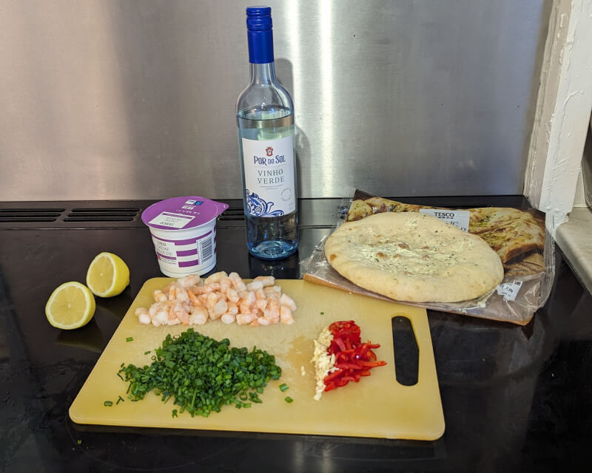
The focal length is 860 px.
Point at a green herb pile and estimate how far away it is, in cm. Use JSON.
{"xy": [202, 374], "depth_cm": 85.1}
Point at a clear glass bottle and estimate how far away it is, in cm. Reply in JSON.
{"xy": [267, 148], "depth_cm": 100.5}
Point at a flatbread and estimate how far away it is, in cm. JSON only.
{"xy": [481, 223], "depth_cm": 109.7}
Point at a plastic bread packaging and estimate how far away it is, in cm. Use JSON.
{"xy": [492, 304], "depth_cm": 95.2}
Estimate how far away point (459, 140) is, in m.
1.184
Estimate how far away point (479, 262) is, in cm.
97.9
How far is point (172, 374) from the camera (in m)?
0.859
